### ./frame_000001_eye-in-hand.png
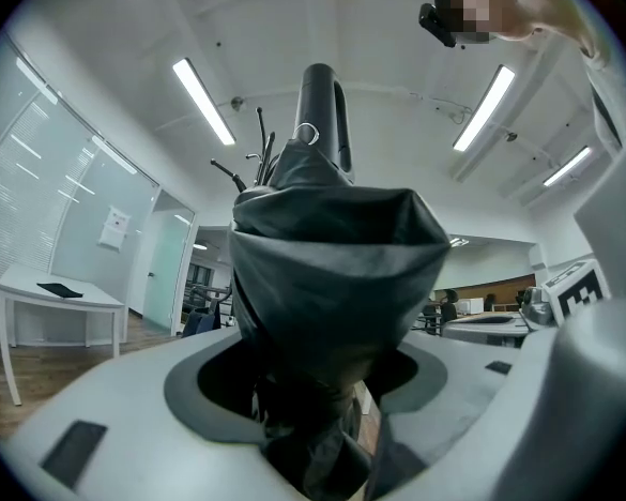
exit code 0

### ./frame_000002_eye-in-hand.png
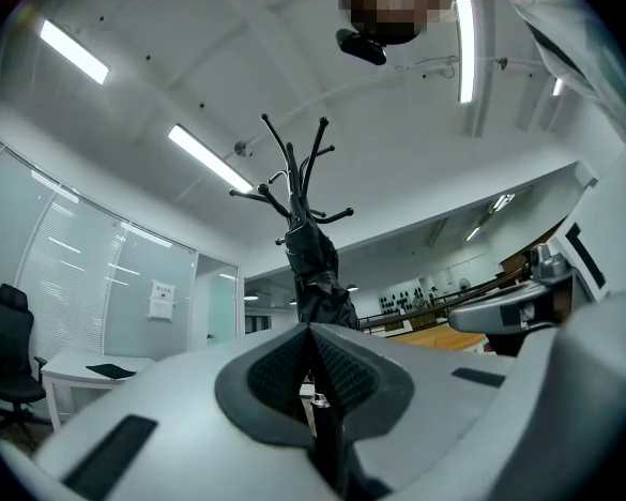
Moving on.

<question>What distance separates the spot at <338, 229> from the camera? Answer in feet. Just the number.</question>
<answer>9</answer>
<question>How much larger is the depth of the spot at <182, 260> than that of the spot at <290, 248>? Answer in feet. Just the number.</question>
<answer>6</answer>
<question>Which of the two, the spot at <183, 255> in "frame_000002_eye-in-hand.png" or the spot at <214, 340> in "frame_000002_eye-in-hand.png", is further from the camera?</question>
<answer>spot at <214, 340> in "frame_000002_eye-in-hand.png"</answer>
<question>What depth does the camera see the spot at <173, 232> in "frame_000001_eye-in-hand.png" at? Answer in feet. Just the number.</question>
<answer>8</answer>
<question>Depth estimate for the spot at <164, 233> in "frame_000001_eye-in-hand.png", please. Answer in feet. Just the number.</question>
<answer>8</answer>
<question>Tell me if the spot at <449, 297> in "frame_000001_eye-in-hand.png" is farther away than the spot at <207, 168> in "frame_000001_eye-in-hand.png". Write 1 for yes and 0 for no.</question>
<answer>0</answer>
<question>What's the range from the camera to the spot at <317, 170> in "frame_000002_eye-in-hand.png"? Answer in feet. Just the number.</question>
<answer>10</answer>
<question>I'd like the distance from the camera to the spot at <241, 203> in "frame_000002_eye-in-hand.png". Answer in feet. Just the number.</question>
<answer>11</answer>
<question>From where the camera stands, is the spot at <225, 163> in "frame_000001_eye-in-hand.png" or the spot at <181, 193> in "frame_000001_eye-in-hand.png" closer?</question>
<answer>spot at <181, 193> in "frame_000001_eye-in-hand.png"</answer>
